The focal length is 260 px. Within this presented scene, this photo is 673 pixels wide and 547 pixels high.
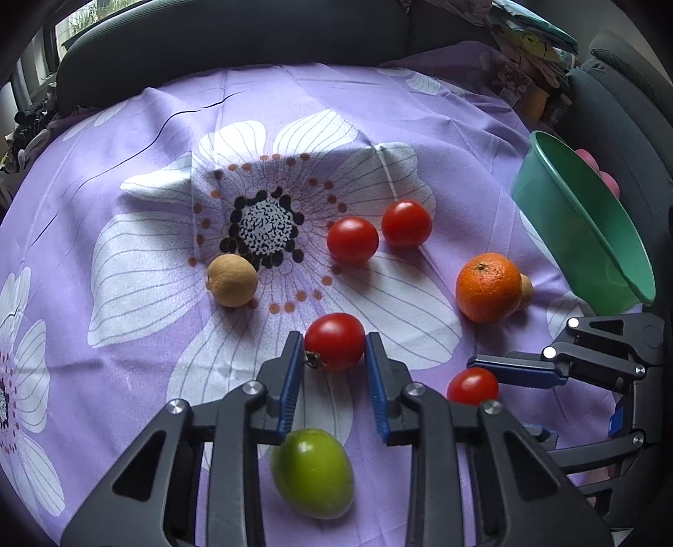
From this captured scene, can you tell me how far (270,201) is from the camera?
5.77 inches

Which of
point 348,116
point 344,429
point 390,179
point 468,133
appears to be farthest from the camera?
point 468,133

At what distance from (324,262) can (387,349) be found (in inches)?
2.41

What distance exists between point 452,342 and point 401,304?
0.039 metres

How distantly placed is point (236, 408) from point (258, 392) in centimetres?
1.0

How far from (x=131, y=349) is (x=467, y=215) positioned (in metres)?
0.223

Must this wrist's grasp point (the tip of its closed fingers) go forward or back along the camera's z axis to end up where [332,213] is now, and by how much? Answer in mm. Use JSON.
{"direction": "forward", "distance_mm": 30}

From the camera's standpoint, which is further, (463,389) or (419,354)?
(419,354)

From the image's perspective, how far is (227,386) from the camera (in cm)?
10.6

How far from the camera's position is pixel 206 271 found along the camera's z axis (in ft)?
0.438

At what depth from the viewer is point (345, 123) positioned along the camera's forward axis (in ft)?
0.606

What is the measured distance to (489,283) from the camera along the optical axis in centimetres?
12.4

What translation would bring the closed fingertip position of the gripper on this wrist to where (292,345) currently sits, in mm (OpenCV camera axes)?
(-19, -5, -24)

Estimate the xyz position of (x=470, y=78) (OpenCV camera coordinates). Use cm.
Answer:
(31.5, -47.0, 41.9)

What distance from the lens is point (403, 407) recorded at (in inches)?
2.92

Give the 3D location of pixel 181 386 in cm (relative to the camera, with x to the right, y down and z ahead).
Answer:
(-7.1, 5.0, 9.3)

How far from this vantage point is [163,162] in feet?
0.545

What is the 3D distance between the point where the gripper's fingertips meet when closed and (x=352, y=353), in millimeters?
19

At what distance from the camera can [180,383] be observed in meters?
0.094

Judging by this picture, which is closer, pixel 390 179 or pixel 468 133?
pixel 390 179

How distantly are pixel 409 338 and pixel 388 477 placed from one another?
0.251 ft

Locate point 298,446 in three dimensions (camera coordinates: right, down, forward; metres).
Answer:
(-0.015, 0.065, 0.082)

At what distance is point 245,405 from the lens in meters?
0.069

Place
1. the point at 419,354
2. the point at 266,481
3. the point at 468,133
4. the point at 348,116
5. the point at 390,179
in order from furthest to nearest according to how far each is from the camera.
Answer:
the point at 468,133
the point at 348,116
the point at 390,179
the point at 419,354
the point at 266,481

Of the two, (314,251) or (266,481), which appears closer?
(266,481)

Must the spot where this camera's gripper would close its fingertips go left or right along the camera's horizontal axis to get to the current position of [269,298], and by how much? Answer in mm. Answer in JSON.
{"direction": "left", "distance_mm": 37}

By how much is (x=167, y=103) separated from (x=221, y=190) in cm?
21.1
